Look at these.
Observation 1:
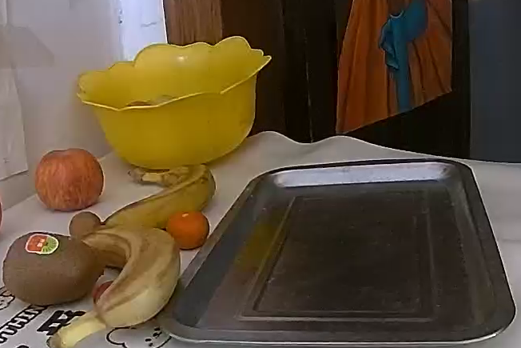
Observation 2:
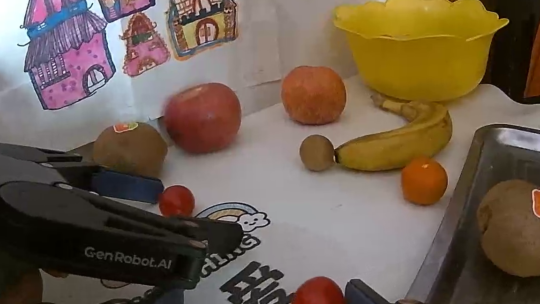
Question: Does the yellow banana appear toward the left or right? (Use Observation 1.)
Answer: Left

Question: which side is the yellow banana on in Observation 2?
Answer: Right

